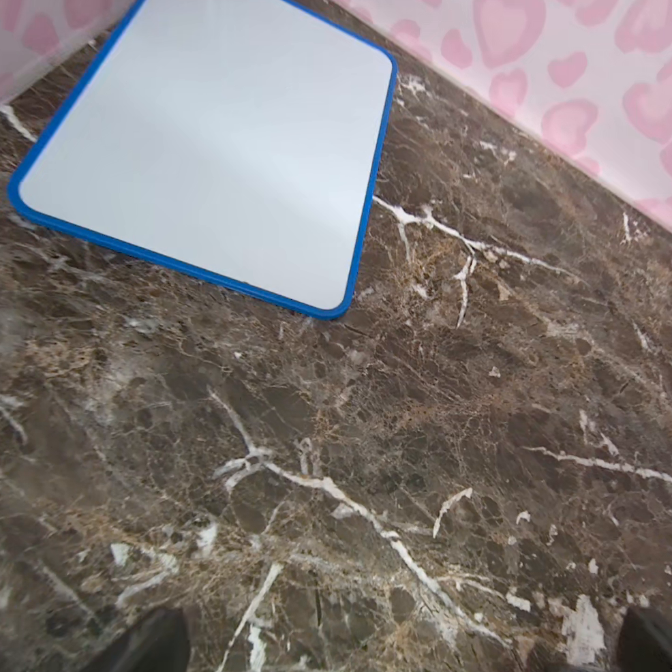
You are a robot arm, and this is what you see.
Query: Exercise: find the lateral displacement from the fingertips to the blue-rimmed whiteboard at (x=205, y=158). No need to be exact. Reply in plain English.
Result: It comes to 14cm left.
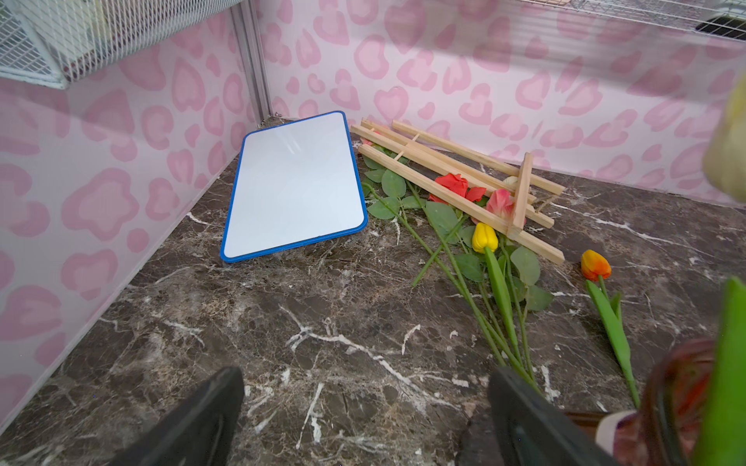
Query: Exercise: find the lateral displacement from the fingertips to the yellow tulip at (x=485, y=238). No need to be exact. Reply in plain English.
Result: It comes to 18cm right.
